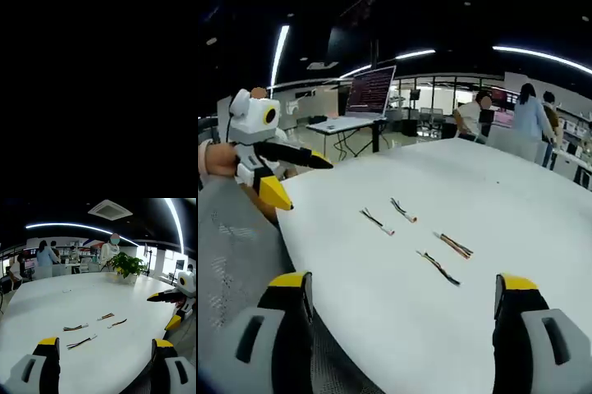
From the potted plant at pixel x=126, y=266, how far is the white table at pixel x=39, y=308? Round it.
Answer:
~30 inches.
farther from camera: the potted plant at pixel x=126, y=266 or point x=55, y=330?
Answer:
The potted plant at pixel x=126, y=266.
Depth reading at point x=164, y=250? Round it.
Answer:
~138 inches.
